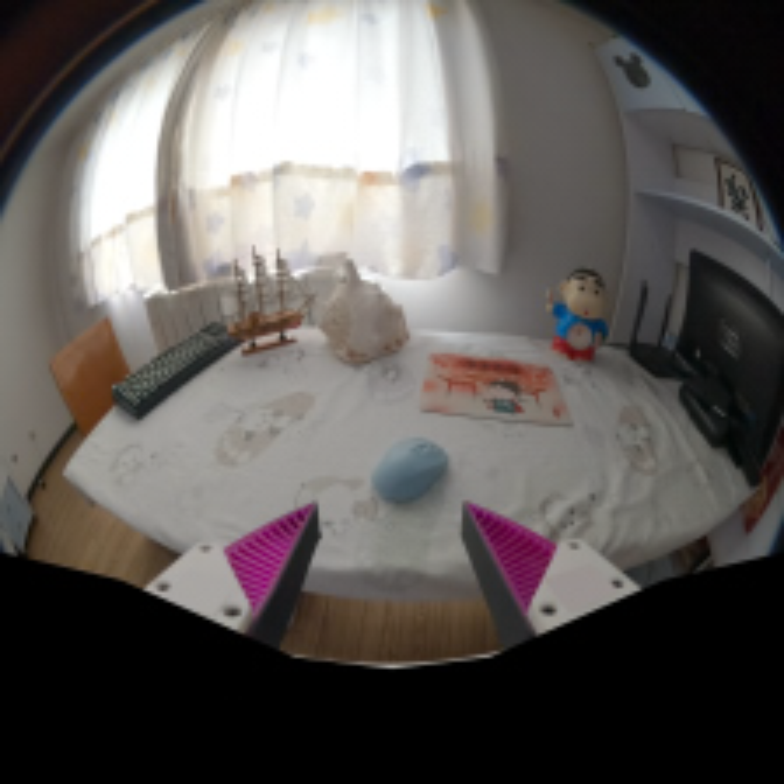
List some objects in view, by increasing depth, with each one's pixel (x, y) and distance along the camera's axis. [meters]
- blue computer mouse: [411, 467], 0.337 m
- black keyboard: [138, 393], 0.421 m
- cartoon boy figurine: [502, 393], 0.515 m
- red illustrated booklet: [453, 383], 0.541 m
- large white seashell: [362, 323], 0.573 m
- cartoon boy figurine: [579, 334], 0.591 m
- wooden model ship: [274, 299], 0.608 m

